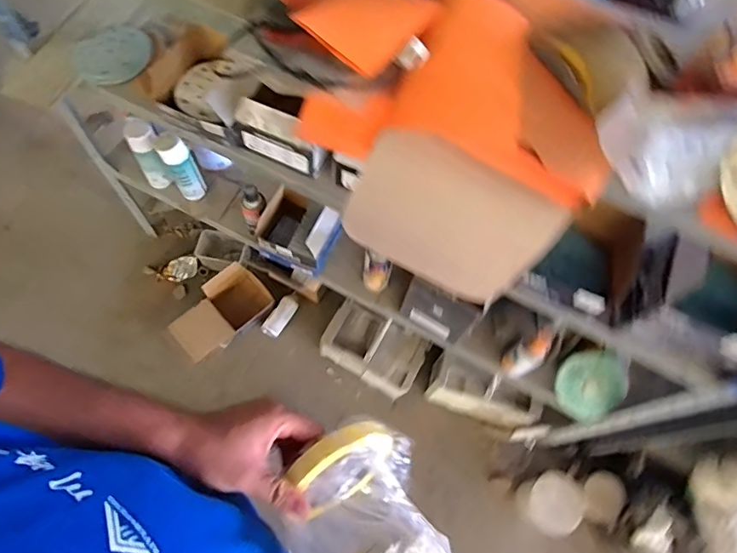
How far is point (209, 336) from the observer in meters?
1.48

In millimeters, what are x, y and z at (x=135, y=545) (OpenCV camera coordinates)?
(-113, 131, 232)

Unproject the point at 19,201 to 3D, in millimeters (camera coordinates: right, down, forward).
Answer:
(-1296, -279, 1742)

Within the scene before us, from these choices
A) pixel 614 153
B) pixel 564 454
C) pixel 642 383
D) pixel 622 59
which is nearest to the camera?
pixel 614 153

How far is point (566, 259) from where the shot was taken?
78.9 cm

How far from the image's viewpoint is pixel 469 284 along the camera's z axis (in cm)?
61.7

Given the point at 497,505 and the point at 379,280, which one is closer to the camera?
the point at 379,280

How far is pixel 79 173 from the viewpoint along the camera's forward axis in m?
1.76

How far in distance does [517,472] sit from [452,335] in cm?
57.7

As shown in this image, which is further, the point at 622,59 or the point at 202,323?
the point at 202,323

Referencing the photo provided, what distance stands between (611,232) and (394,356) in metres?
0.73

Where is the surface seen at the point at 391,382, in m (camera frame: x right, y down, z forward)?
(0.066, 0.299, 1.355)

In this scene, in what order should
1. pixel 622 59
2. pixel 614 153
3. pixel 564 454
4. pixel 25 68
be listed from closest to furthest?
pixel 614 153
pixel 622 59
pixel 25 68
pixel 564 454

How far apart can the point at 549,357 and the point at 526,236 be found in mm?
641

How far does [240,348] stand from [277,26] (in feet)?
3.70

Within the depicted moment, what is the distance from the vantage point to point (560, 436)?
4.100ft

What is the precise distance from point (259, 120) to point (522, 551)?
1310mm

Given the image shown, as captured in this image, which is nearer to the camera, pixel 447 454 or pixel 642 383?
pixel 642 383

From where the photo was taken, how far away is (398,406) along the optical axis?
1.46 meters

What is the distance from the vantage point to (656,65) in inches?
20.89

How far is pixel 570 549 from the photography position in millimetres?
1321

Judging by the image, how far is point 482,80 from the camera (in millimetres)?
518

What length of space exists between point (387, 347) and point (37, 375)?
1.04m
